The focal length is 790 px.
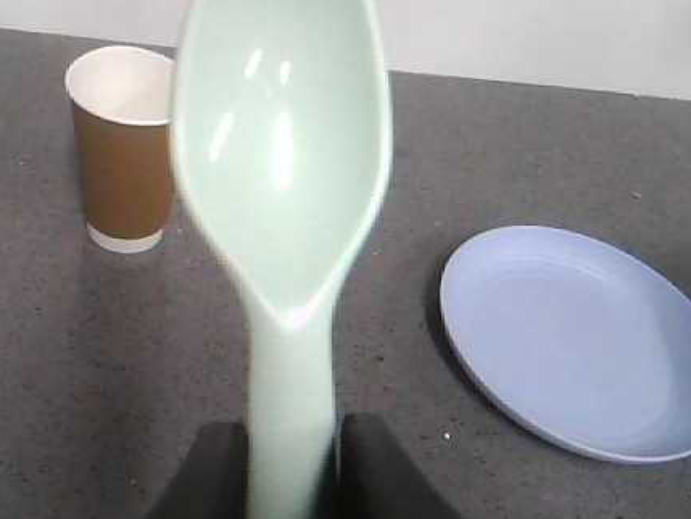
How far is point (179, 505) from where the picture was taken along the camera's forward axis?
0.088 metres

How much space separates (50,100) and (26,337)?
0.277 metres

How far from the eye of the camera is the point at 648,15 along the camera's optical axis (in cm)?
89.2

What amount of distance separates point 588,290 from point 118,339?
383 millimetres

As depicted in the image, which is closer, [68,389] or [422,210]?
[68,389]

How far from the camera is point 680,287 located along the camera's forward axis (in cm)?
71.8

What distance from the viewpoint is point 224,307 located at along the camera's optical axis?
0.576 metres

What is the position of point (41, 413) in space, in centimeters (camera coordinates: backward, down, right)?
(-47.9, 9.5, -18.8)

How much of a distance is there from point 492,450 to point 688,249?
34.1 centimetres

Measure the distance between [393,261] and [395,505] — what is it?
566mm

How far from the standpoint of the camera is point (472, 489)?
1.696 ft

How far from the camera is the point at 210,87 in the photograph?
13.7 cm

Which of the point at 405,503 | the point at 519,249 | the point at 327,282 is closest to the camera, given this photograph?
the point at 405,503

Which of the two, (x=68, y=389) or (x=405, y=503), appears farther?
(x=68, y=389)

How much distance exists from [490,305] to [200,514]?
559 millimetres

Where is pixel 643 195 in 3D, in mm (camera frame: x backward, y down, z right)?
(-811, -63, 294)

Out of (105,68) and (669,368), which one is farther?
(669,368)

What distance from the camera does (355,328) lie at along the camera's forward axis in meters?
0.591

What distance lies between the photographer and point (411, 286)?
63.8 cm

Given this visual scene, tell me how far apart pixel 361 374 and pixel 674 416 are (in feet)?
0.751

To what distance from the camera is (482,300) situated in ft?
2.066

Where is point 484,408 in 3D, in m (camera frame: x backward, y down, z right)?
(-0.566, 0.105, 0.098)

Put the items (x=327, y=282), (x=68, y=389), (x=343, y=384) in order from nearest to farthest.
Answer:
(x=327, y=282) < (x=68, y=389) < (x=343, y=384)
